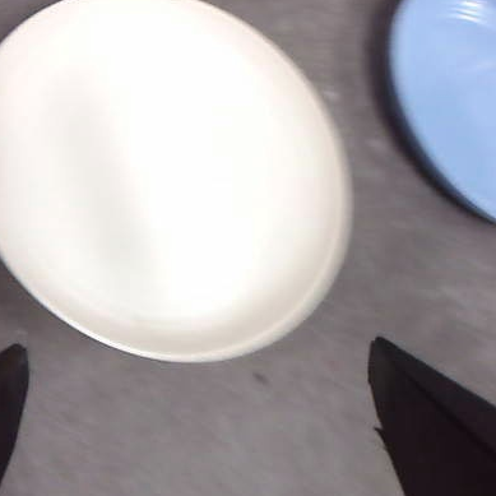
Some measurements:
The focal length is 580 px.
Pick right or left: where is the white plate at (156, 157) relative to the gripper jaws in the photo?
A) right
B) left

B

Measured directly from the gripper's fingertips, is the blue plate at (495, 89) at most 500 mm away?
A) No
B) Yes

B

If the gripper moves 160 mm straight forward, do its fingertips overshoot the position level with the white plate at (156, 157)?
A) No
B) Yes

A

